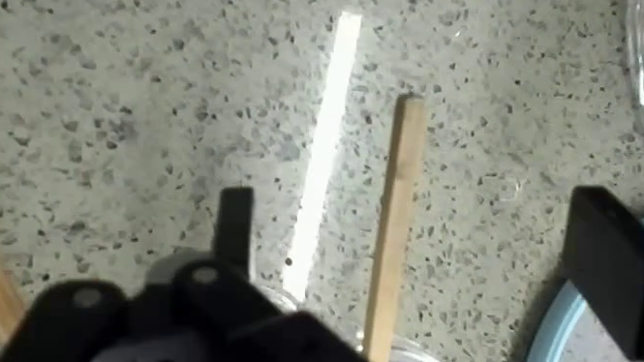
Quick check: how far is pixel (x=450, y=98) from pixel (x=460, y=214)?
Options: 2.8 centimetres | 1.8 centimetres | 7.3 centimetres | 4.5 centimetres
4.5 centimetres
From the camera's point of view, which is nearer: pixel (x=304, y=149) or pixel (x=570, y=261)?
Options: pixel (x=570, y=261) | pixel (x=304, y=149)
pixel (x=570, y=261)
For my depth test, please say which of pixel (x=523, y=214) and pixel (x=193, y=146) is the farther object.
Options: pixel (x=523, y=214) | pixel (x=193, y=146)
pixel (x=523, y=214)
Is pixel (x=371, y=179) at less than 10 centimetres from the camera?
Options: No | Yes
No
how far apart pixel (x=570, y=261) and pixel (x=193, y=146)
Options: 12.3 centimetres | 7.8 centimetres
12.3 centimetres
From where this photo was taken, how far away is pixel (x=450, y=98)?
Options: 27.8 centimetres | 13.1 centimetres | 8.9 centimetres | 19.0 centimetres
27.8 centimetres
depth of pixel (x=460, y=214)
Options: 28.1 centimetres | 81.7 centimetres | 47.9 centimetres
28.1 centimetres
